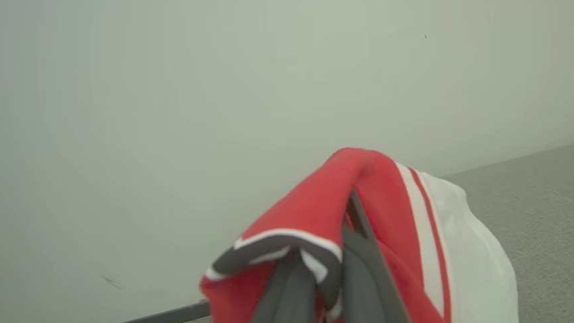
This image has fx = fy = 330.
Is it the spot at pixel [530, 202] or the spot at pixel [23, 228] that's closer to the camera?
the spot at pixel [530, 202]

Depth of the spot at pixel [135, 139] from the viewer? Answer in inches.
~30.8 inches

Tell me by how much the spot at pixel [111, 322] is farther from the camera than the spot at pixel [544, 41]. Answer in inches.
~5.1 inches

